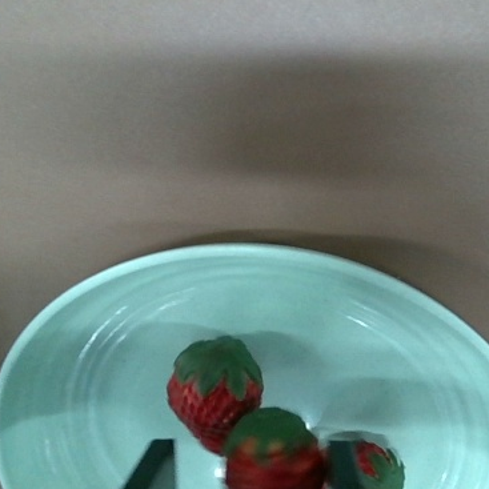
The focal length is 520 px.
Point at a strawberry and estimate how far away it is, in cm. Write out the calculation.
Pixel: (215, 387)
Edges: (182, 420), (249, 353)
Apparent size = √((249 − 182)² + (420 − 353)²) = 95 px
Physical size ≈ 2.9 cm
Distance from the camera = focal length × physical size / apparent size = 520 × 2.9 / 95 = 15.9 cm
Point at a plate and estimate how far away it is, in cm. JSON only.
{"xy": [356, 352], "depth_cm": 17.9}
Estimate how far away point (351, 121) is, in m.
0.149
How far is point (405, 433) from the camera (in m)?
0.193
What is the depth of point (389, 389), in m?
0.185
